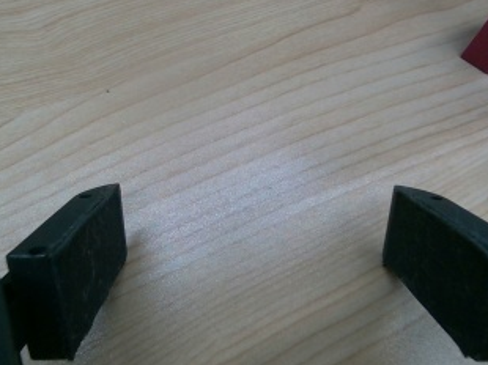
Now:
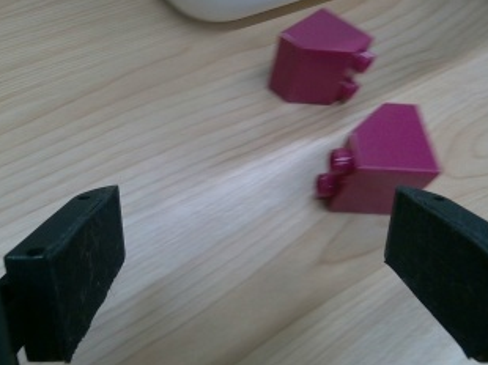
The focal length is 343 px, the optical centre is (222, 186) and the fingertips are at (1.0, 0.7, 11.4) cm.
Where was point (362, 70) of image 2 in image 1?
out of view
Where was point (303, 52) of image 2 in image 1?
out of view
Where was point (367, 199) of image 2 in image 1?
out of view
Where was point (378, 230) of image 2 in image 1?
out of view
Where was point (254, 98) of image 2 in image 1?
[446, 67]
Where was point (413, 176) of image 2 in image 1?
out of view
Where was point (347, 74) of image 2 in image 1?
out of view
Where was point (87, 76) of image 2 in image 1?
[251, 33]
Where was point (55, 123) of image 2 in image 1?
[225, 81]
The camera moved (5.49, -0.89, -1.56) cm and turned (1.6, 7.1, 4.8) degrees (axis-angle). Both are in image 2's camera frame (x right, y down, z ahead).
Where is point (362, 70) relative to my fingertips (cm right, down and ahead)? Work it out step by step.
In image 1: out of view, so can't triangulate
Depth by eye ~ 14.9 cm
Right of the camera = (x - centre x) * depth / focal length = (362 - 222) * 14.9 / 343 = 6.1 cm
Down from the camera = (y - centre y) * depth / focal length = (70 - 186) * 14.9 / 343 = -5.0 cm
Offset = (right, down, depth) - fingertips = (6.1, -5.0, 14.9) - (1.0, 0.7, 11.4) = (5.1, -5.7, 3.5) cm
Is that point where the fingertips would close? no
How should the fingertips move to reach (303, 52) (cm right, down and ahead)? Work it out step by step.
In image 1: out of view, so can't triangulate
Depth by eye ~ 14.3 cm
Right of the camera = (x - centre x) * depth / focal length = (303 - 222) * 14.3 / 343 = 3.4 cm
Down from the camera = (y - centre y) * depth / focal length = (52 - 186) * 14.3 / 343 = -5.6 cm
Offset = (right, down, depth) - fingertips = (3.4, -5.6, 14.3) - (1.0, 0.7, 11.4) = (2.4, -6.3, 2.9) cm
Is that point where the fingertips would close? no
